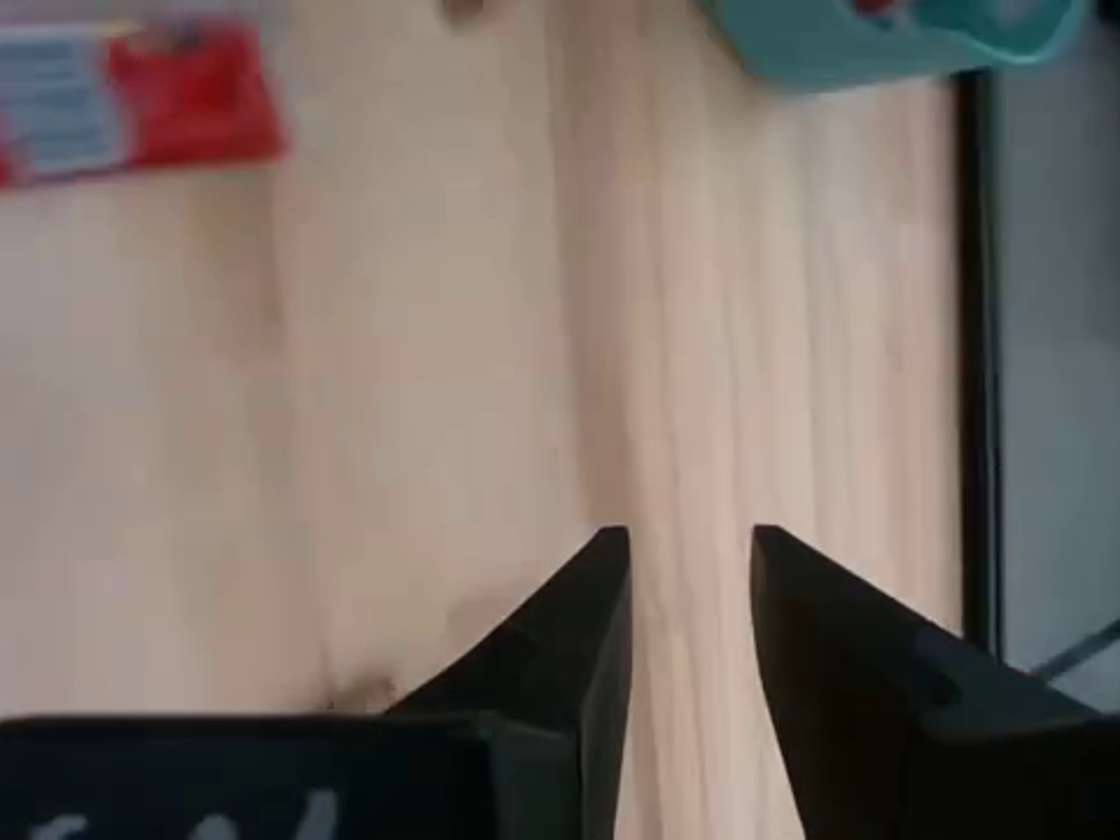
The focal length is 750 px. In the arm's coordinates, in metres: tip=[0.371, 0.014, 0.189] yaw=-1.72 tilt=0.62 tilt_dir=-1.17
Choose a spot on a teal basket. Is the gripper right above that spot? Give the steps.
Teal basket: pixel (810, 45)
Where the gripper would land: (374, 448)
Gap right in the image ≈ 0.168 m
Gap up in the image ≈ 0.168 m
Image right, in the arm's axes = (cos(yaw), sin(yaw)) = (cos(-1.72), sin(-1.72)) = (-0.149, -0.989)
Image up, in the arm's axes = (-sin(yaw), cos(yaw)) = (0.989, -0.149)
Move = gap right * image right + gap up * image up = 0.168 * (-0.149, -0.989) + 0.168 * (0.989, -0.149) = (0.141, -0.191) m
New position = tip + move = (0.371, 0.014) + (0.141, -0.191) = (0.512, -0.177) m
Distance to move = sqrt(0.141^2 + (-0.191)^2) = 0.237 m
Lined up (within 0.02 m)? 0.237 >= 0.02, so no
